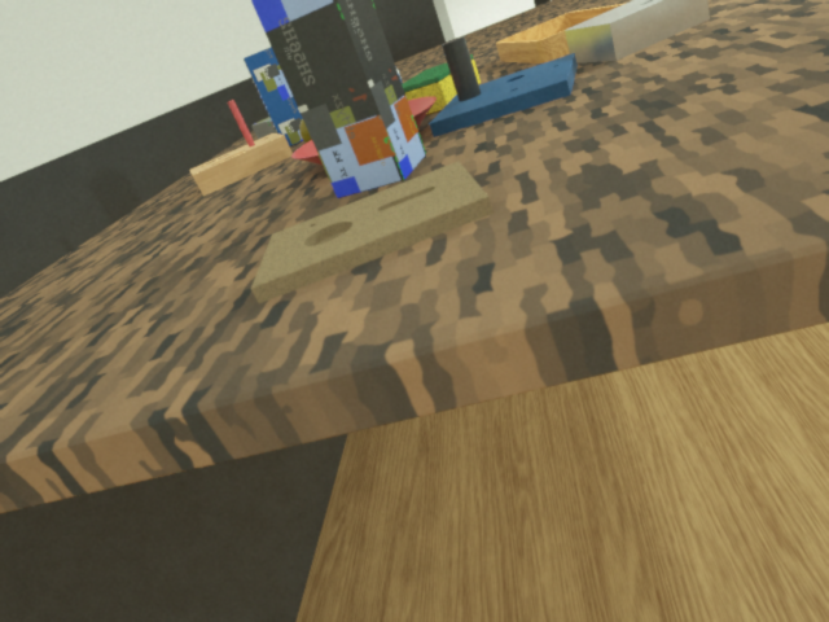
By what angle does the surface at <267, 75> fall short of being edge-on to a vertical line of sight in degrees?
0
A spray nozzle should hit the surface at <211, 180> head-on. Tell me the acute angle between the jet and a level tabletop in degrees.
0
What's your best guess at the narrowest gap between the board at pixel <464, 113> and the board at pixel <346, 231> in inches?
5.6
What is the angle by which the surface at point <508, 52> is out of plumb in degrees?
0
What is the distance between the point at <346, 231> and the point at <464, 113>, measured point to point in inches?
8.3
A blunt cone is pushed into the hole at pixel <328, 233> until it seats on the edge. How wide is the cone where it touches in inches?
1.2
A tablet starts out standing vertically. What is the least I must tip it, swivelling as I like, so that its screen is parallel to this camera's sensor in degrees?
26
